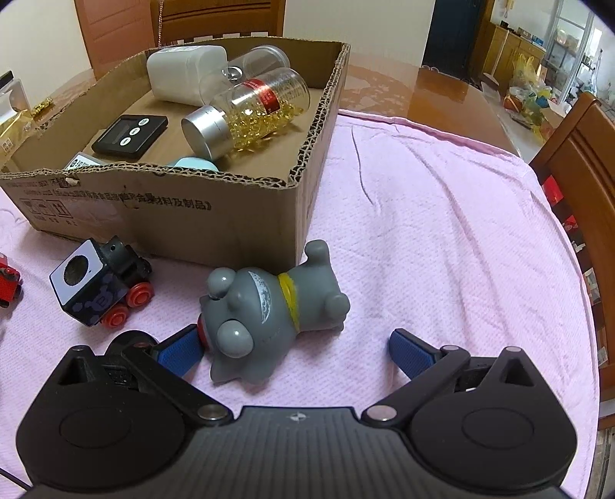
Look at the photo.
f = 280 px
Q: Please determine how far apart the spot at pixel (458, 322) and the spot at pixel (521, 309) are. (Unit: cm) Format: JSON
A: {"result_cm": 5.9}
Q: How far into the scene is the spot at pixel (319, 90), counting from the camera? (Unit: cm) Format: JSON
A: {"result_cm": 26.9}
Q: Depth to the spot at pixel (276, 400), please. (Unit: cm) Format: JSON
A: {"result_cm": 12.9}
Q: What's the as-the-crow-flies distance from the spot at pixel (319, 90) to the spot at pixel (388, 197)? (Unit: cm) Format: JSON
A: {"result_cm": 16.1}
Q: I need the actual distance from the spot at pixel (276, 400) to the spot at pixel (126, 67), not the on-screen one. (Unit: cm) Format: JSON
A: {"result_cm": 36.1}
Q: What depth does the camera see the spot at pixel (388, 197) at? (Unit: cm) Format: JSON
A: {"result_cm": 19.9}
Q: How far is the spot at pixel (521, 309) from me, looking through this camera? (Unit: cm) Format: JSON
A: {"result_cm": 15.0}
